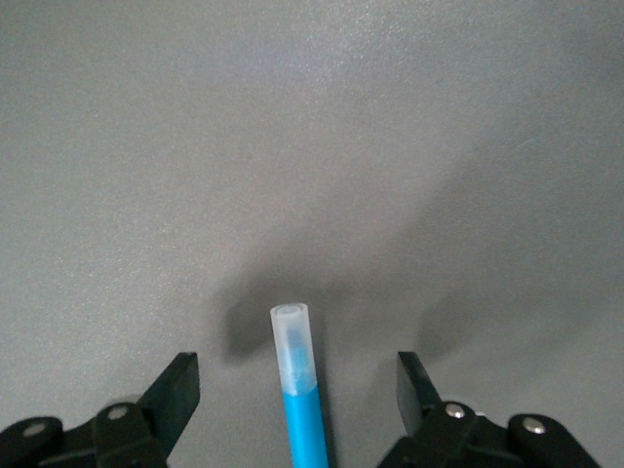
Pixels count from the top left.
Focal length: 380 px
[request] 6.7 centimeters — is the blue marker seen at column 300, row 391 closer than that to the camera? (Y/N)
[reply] N.
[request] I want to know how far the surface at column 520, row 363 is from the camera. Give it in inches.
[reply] 6.4 inches from the camera.
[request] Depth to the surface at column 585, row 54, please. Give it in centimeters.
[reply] Somewhere near 14.4 centimeters.
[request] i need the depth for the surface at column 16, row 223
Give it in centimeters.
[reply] Its depth is about 15.6 centimeters.
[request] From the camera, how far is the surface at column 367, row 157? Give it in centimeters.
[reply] Maybe 15.0 centimeters.
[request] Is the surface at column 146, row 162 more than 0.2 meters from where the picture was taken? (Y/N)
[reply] N.
